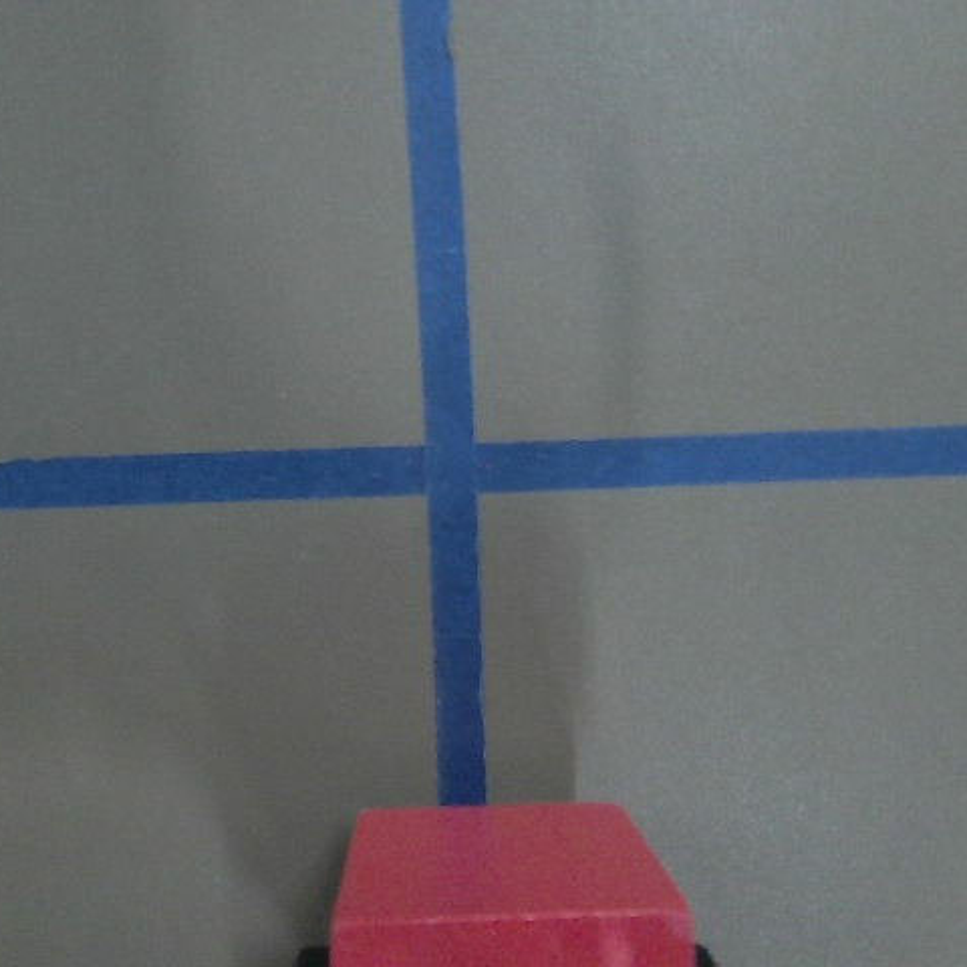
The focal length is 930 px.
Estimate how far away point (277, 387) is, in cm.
18.8
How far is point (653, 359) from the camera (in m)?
0.188
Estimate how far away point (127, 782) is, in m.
0.192
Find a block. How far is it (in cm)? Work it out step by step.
Pixel: (550, 885)
Edges: (341, 885), (675, 885)
Span in pixels = 675 - 341 = 334 px
Physical span: about 5.1 cm
Distance from the camera = focal length * physical span / span in pixels = 930 * 5.1 / 334 = 14.2 cm
